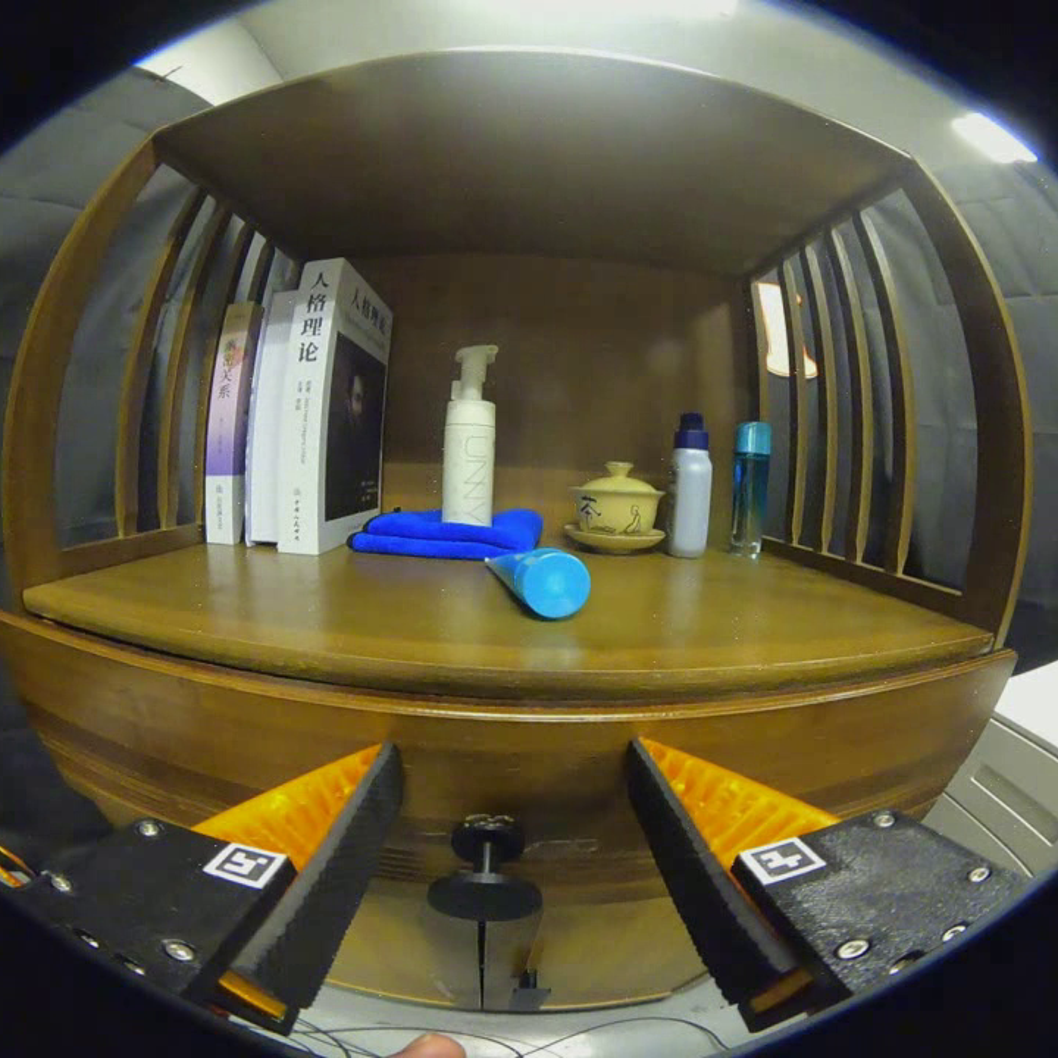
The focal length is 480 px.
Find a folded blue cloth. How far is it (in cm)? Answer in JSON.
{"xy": [445, 532], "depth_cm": 35.2}
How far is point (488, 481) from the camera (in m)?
0.402
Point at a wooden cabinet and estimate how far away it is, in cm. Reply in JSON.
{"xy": [497, 764], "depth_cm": 14.2}
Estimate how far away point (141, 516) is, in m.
0.279
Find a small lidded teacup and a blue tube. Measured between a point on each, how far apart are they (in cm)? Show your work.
Small lidded teacup: at (614, 509), depth ≈ 38.3 cm
Blue tube: at (542, 581), depth ≈ 21.8 cm
Gap in the image plane ≈ 8.9 cm
Depth gap = 38.3 - 21.8 = 16.5 cm
Total distance = √(gap in the image plane² + depth gap²) = √(8.9² + 16.5²) = 18.7 cm
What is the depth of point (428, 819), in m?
0.144
